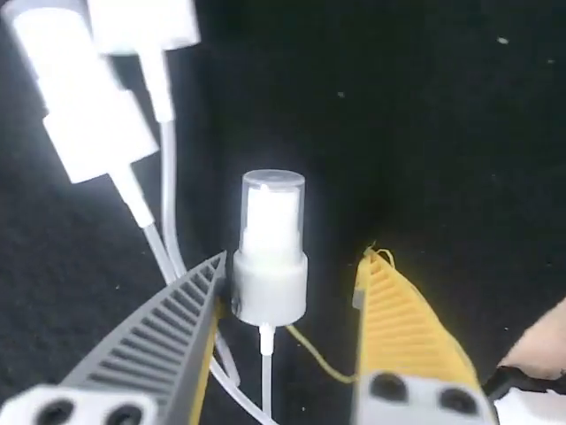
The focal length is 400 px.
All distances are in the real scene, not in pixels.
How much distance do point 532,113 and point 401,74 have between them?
0.04 metres

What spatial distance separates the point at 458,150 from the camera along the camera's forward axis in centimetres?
13.0

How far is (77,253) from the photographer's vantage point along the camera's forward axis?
13.9 centimetres

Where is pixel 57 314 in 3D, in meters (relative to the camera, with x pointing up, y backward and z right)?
(-0.039, -0.146, -0.078)

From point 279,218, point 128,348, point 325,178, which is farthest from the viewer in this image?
point 325,178

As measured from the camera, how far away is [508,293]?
144 mm

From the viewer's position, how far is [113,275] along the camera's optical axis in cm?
14.2

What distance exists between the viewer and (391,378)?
79 millimetres

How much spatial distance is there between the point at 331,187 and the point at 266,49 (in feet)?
0.16

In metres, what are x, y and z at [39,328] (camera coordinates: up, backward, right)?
(-0.045, -0.148, -0.086)

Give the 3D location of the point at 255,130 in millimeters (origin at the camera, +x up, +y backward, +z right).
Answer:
(25, -128, -6)

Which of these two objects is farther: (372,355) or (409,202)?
(409,202)

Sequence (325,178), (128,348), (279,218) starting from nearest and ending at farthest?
(128,348) → (279,218) → (325,178)

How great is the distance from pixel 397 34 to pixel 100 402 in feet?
0.39

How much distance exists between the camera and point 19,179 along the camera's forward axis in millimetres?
132

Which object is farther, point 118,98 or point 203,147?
point 203,147

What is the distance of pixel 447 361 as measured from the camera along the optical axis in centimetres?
8.5

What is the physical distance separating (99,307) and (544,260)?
15.9 cm

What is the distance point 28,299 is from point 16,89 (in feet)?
0.24

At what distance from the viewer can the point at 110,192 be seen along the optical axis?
0.438 feet

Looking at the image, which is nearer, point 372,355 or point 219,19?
point 372,355

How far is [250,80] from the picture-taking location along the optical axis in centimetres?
12.4

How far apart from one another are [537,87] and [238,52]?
0.09 meters
